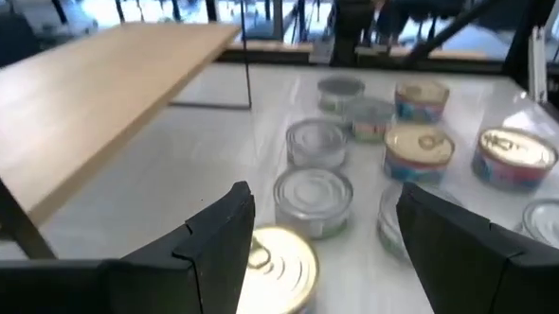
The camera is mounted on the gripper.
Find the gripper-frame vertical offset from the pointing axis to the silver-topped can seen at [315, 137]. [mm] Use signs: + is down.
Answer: 74
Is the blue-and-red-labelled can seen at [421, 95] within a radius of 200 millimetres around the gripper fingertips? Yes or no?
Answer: No
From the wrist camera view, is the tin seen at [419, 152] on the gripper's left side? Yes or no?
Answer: No
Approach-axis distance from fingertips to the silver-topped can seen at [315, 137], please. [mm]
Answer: 296
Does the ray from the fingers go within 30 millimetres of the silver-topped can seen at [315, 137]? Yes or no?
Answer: No
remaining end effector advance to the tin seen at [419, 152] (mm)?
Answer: 247
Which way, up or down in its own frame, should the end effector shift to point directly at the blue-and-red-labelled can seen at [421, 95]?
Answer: down
